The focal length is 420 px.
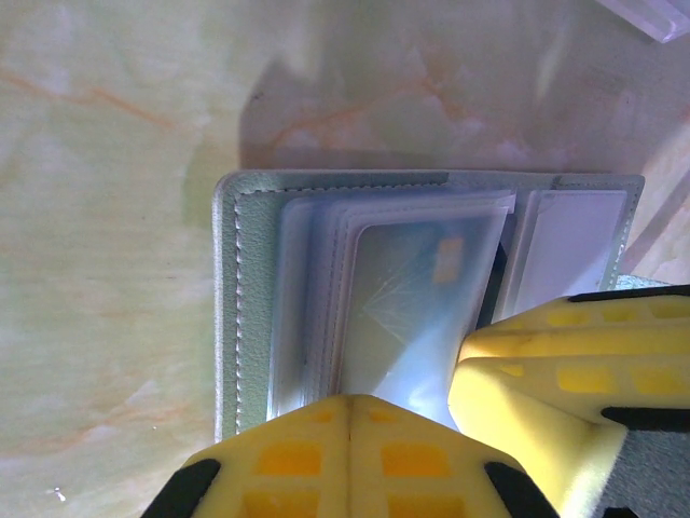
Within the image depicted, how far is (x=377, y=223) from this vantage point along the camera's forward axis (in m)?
0.082

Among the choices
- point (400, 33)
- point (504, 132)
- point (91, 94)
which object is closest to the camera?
point (91, 94)

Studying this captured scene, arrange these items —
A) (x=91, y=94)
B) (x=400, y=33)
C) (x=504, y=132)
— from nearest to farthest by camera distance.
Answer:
(x=91, y=94)
(x=400, y=33)
(x=504, y=132)

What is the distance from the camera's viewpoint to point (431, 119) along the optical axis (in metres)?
0.099

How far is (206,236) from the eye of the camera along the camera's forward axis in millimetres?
78

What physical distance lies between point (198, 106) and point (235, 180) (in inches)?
0.55

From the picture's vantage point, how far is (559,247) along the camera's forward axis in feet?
0.448

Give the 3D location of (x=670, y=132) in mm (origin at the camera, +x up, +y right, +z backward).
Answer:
(51, 131, -169)

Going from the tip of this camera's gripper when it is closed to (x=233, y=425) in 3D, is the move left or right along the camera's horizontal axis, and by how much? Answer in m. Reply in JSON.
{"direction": "left", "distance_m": 0.024}

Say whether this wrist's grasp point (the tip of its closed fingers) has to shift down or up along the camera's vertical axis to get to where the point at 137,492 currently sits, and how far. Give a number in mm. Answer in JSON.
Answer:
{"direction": "down", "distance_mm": 19}

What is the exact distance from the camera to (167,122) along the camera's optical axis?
0.068 metres

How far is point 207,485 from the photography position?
5.9cm

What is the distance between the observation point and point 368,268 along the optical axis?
0.084 metres

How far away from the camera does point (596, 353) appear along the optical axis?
102 mm

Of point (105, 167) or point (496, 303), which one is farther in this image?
point (496, 303)

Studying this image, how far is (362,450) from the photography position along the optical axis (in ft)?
0.222

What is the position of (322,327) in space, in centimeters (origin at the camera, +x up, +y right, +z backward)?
(-1.3, -0.4, -8.3)

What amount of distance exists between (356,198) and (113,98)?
0.142ft

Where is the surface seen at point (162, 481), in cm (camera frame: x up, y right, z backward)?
(-4.8, -3.9, -9.0)

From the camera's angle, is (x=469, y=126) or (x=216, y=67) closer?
(x=216, y=67)

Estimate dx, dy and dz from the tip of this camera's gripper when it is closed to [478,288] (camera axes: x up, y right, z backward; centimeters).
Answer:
(2.2, 3.3, -1.5)

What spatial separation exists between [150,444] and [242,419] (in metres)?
0.019

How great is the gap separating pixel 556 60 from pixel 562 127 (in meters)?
0.020

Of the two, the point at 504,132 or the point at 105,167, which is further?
the point at 504,132

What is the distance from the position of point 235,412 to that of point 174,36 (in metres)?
0.069

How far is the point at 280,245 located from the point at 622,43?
0.427 feet

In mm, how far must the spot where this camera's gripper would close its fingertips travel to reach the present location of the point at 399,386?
15
